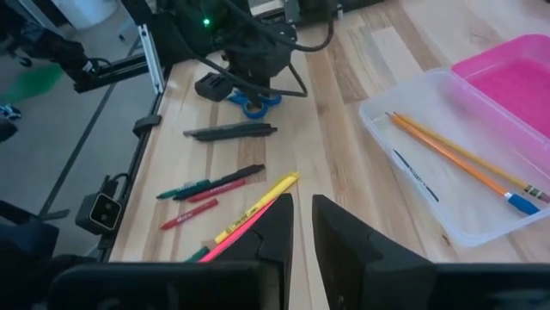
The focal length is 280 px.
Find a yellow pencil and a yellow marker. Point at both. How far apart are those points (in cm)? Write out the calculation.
Yellow pencil: at (493, 168), depth: about 30.7 cm
Yellow marker: at (290, 177), depth: about 37.3 cm
Offset across the image: about 22.2 cm
Depth offset = 37.3 - 30.7 = 6.6 cm
Total distance = sqrt(offset across the image^2 + depth offset^2) = sqrt(22.2^2 + 6.6^2) = 23.2 cm
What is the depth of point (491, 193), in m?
0.295
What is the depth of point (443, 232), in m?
0.288
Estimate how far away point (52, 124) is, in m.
2.590
